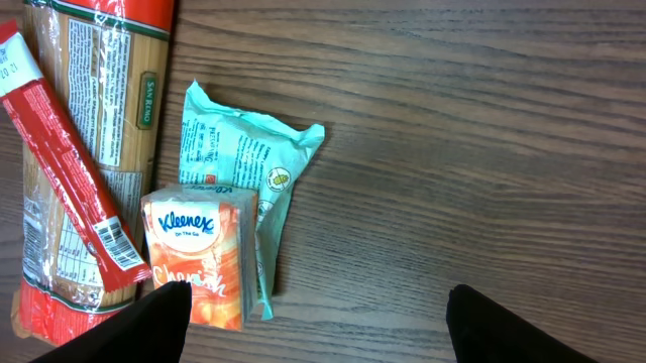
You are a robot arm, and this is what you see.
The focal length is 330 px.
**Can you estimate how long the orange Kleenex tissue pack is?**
It's about 0.077 meters long.

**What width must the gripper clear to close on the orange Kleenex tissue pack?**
Maybe 0.052 meters.

